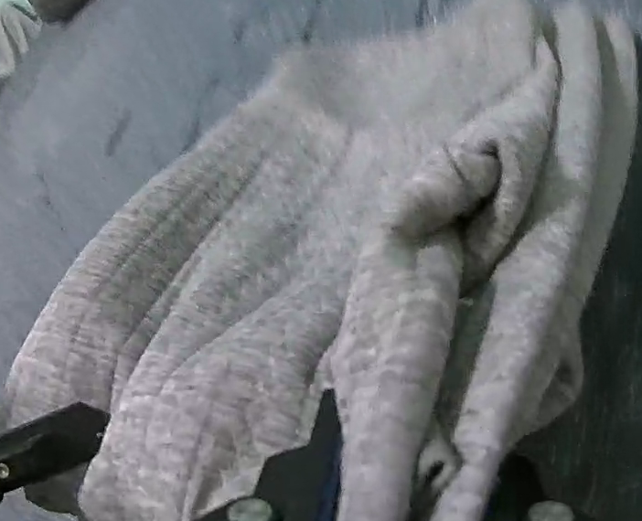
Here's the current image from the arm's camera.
Identify the one closer to the camera: the spot at <439, 413> or the spot at <179, 79>.
Options: the spot at <439, 413> | the spot at <179, 79>
Answer: the spot at <439, 413>
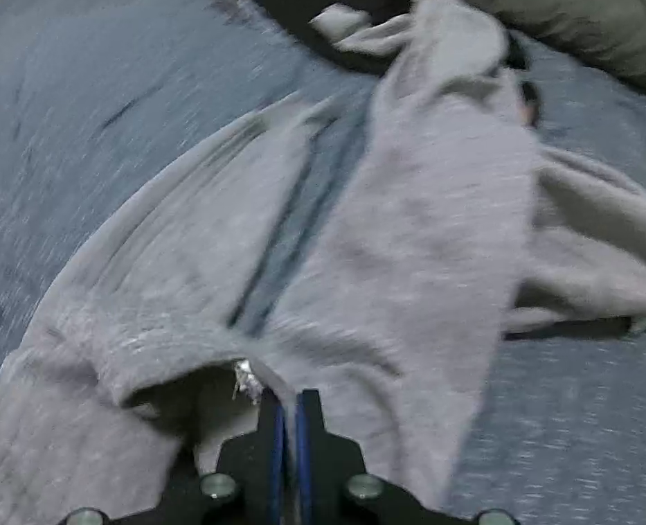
Identify the one closer to the camera: the spot at <613, 451> or the spot at <328, 140>.
Options: the spot at <613, 451> | the spot at <328, 140>
Answer: the spot at <613, 451>
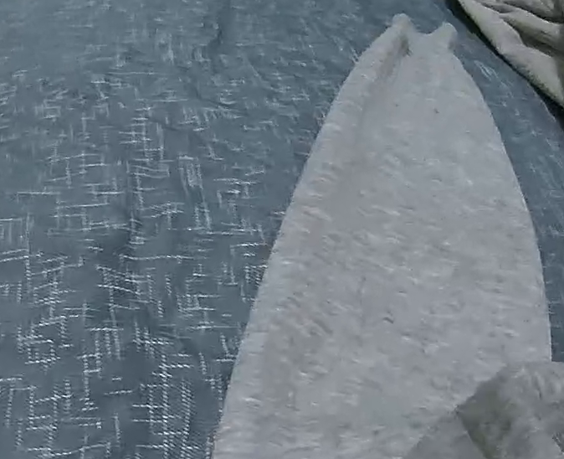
Identify the one closer to the camera: the spot at <151, 451> or the spot at <89, 160>.
Options: the spot at <151, 451> | the spot at <89, 160>
Answer: the spot at <151, 451>
